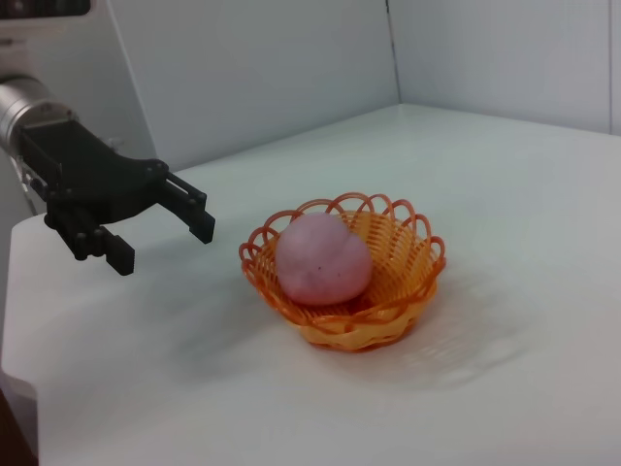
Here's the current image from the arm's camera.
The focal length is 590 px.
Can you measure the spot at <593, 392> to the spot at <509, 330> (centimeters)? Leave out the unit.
6.3
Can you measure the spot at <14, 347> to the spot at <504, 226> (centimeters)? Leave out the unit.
37.8
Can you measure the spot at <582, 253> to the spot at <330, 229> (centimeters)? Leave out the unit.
16.8
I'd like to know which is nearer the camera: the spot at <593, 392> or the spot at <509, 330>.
spot at <593, 392>
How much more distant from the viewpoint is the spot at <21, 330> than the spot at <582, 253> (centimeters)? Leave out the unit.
7.0
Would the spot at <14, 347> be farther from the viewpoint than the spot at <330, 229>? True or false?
True
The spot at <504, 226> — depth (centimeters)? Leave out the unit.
45.2
